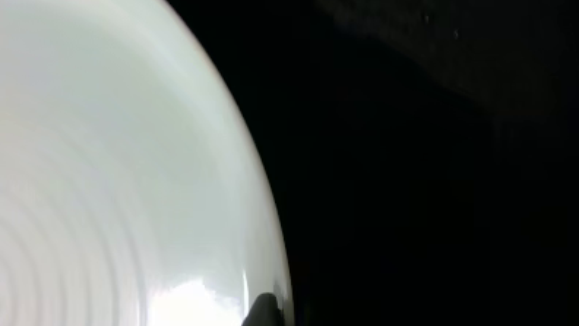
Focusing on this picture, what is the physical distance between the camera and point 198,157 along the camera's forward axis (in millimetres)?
111

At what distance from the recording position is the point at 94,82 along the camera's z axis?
11.7cm

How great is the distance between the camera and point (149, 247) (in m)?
0.113

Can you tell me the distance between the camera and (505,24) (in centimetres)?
10.1

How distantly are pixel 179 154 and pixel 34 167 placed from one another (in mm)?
39

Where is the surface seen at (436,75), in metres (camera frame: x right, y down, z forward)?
(0.032, -0.019, 0.104)

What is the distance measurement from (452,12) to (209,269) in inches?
3.11

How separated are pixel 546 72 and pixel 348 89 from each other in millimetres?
41

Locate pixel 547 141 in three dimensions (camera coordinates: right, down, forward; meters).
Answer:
(0.054, -0.005, 0.100)

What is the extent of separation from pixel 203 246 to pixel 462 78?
69 mm

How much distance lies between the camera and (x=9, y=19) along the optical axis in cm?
12.0

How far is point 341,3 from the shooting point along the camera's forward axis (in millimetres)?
108

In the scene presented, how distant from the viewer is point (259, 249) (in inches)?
4.20

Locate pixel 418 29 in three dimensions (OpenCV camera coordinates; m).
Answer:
(0.028, -0.029, 0.105)

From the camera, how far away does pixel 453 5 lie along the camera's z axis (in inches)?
4.07

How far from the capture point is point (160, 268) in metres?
0.113

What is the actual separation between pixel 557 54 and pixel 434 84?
2.5 centimetres

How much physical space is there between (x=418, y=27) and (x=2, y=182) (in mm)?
110
